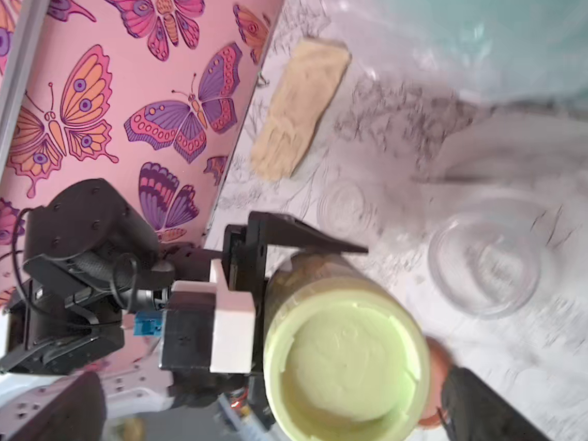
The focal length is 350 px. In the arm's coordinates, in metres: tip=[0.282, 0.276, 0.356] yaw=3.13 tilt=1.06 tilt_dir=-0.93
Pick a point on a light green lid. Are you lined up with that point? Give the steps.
Light green lid: pixel (345, 346)
Going straight down, the gripper lands at: (424, 361)
Gap right in the picture ≈ -0.028 m
Gap up in the picture ≈ 0.005 m
Picture right, in the arm's axes = (cos(yaw), sin(yaw)) = (cos(3.13), sin(3.13)) = (-1.000, 0.012)
Picture up, in the arm's axes = (-sin(yaw), cos(yaw)) = (-0.012, -1.000)
Move = gap right × picture right + gap up × picture up = -0.028 × (-1.000, 0.012) + 0.005 × (-0.012, -1.000) = (0.028, -0.005) m
Target = tip + move = (0.282, 0.276) + (0.028, -0.005) = (0.310, 0.271) m
Length of the move = √(0.028² + (-0.005)²) = 0.028 m
Lined up (within 0.02 m)? 0.028 ≥ 0.02, so no
